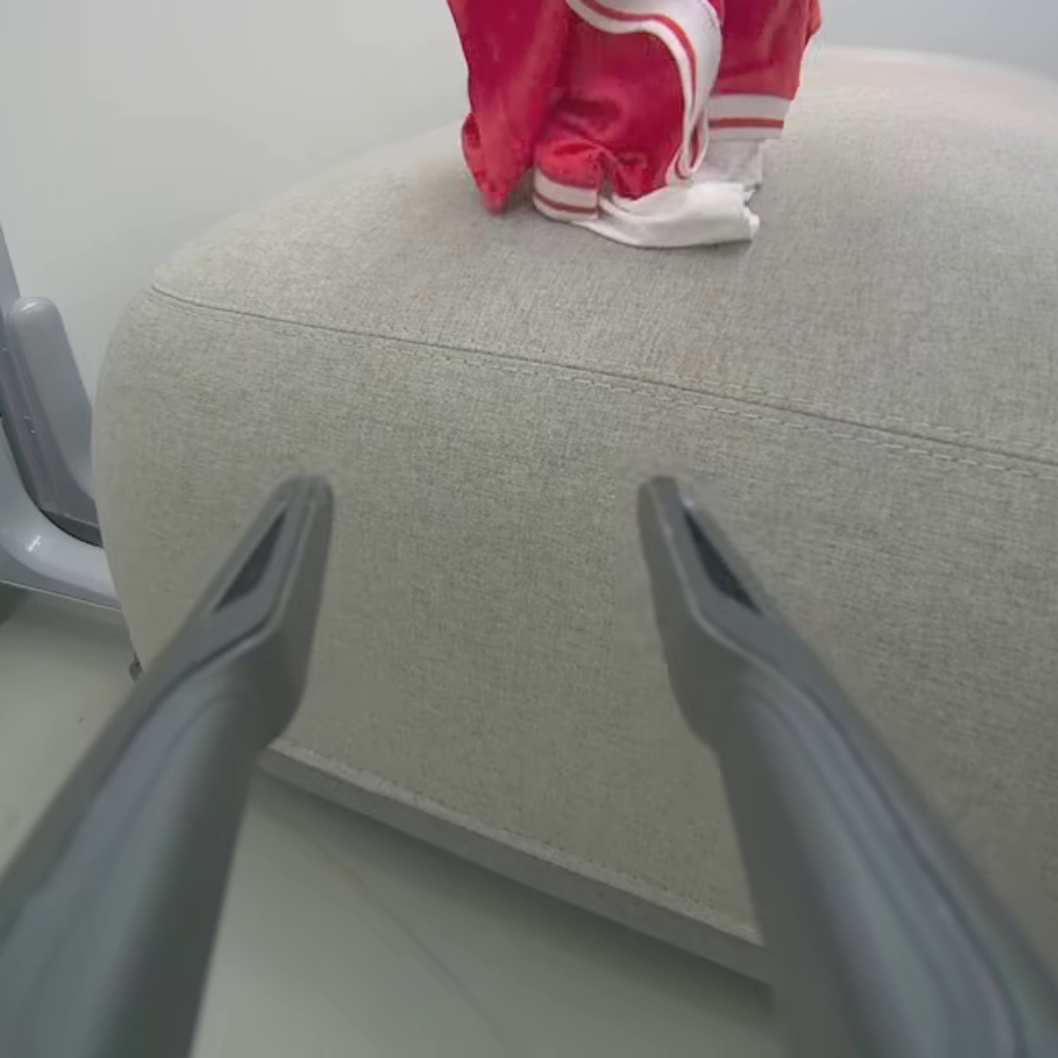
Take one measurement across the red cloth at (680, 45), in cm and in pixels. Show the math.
True size ≈ 13.4 cm
Endpoints: (463, 45), (804, 45)
Apparent size = 804 − 463 = 341 px
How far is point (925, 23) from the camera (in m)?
0.96
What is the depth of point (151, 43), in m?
0.64
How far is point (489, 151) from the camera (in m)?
0.33
